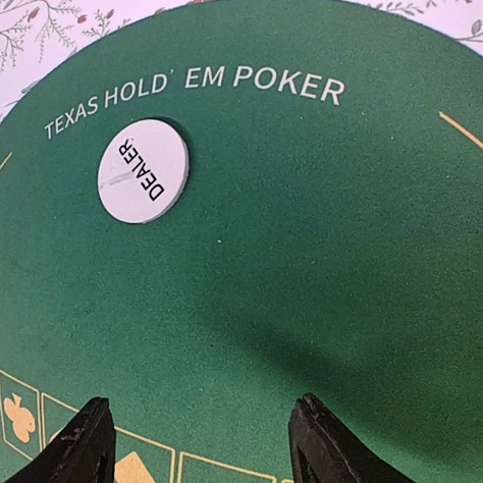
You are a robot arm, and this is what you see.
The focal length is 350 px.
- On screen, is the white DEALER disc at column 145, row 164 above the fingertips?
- yes
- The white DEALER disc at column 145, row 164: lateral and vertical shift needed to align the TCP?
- 24 millimetres left and 53 millimetres up
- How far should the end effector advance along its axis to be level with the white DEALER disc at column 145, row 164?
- 84 millimetres
